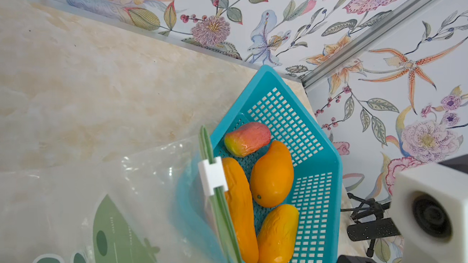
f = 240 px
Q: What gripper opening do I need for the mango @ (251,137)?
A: roughly 5.1 cm
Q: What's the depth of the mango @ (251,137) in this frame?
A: I'd estimate 45.0 cm.
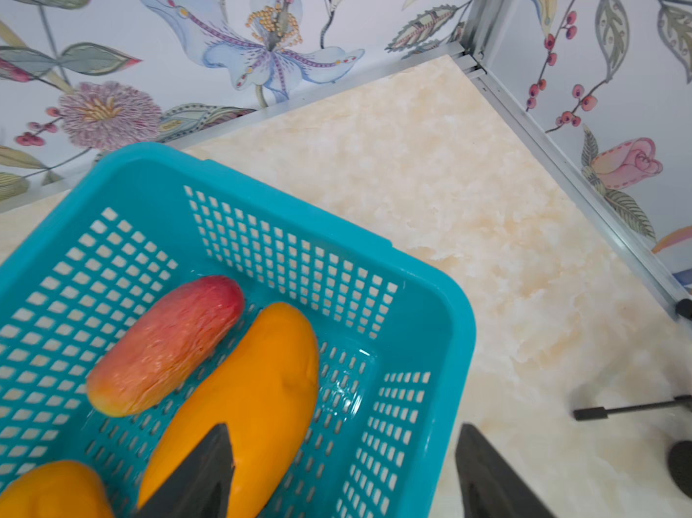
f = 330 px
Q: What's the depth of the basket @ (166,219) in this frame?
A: I'd estimate 25.3 cm.
